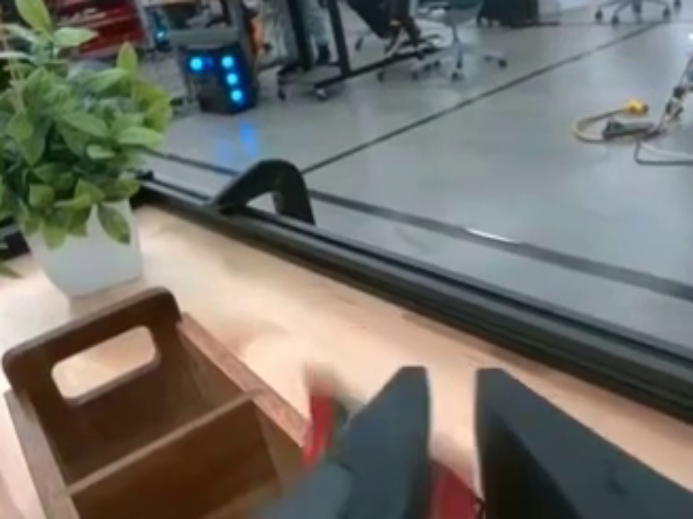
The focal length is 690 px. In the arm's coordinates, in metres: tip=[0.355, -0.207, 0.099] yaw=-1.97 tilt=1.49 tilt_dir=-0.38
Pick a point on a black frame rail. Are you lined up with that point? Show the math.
Black frame rail: at (660, 365)
Going straight down, the gripper lands: below the picture
Error right in the picture ~ 0.084 m
Error up in the picture ~ 0.138 m
Picture right, in the arm's axes = (cos(yaw), sin(yaw)) = (cos(-1.97), sin(-1.97)) = (-0.389, -0.921)
Picture up, in the arm's axes = (-sin(yaw), cos(yaw)) = (0.921, -0.389)
Move = error right * picture right + error up * picture up = 0.084 * (-0.389, -0.921) + 0.138 * (0.921, -0.389) = (0.094, -0.131) m
Target = tip + move = (0.355, -0.207) + (0.094, -0.131) = (0.449, -0.338) m
Distance to move = sqrt(0.094**2 + (-0.131)**2) = 0.161 m
Lined up (within 0.02 m)? 0.161 >= 0.02, so no
